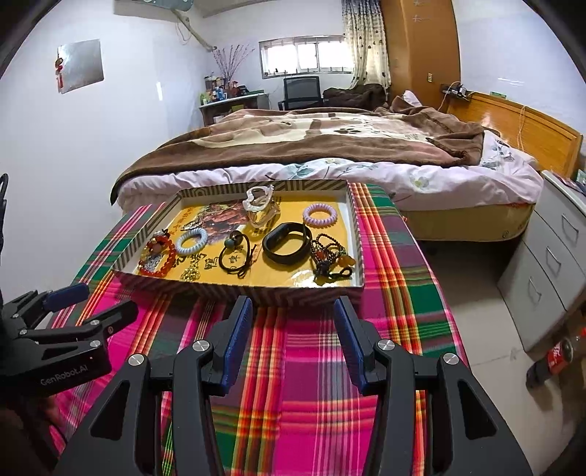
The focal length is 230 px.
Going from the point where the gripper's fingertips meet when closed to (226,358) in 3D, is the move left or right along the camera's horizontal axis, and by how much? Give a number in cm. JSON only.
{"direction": "left", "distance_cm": 2.5}

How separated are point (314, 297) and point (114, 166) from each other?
68.27 inches

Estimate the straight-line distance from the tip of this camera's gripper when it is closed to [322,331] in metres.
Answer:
0.084

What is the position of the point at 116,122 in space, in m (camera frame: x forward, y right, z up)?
(1.080, -1.279, 0.900)

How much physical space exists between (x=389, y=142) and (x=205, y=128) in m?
0.934

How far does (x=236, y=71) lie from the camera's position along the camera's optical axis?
215.1cm

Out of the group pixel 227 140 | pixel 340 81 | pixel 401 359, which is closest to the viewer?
pixel 401 359

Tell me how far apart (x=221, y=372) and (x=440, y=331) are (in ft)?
0.666

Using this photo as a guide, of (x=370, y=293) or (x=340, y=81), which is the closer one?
(x=370, y=293)

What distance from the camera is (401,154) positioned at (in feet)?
2.344

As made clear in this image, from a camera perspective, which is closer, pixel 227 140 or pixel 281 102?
pixel 227 140

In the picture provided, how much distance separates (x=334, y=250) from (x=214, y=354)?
0.721 ft

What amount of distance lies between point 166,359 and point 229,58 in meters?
3.196

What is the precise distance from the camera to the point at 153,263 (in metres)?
0.289

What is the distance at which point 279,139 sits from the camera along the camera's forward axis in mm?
921

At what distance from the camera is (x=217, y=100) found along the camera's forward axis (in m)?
2.173

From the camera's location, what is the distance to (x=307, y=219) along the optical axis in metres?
0.319

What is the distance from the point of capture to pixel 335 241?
0.277m

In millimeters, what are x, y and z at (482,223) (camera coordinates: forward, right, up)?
(591, 688, 81)

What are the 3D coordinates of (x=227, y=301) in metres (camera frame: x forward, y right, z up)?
(0.229, -0.068, -0.060)

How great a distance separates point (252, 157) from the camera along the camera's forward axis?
72.5cm

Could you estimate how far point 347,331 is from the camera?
91mm

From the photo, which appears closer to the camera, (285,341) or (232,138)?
(285,341)

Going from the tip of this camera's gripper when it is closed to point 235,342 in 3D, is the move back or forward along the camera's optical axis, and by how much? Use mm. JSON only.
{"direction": "back", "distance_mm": 46}

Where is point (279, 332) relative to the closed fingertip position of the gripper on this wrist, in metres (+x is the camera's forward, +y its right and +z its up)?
(0.070, -0.012, -0.044)

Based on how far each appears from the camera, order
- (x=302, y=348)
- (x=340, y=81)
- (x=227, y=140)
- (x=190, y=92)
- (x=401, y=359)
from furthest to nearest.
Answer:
(x=340, y=81)
(x=190, y=92)
(x=227, y=140)
(x=302, y=348)
(x=401, y=359)

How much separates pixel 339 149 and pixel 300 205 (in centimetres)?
50.1
